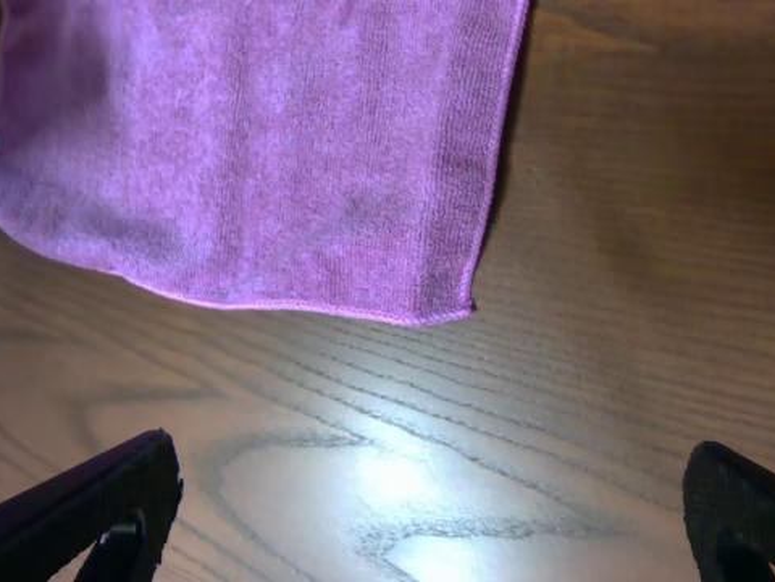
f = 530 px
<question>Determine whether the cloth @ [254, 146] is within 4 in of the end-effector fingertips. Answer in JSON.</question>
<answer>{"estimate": false}</answer>
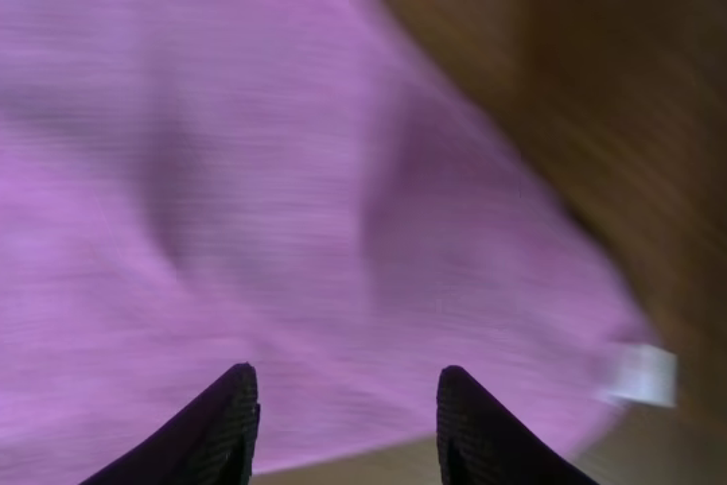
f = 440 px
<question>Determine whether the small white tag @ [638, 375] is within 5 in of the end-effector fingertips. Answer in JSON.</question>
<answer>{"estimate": false}</answer>
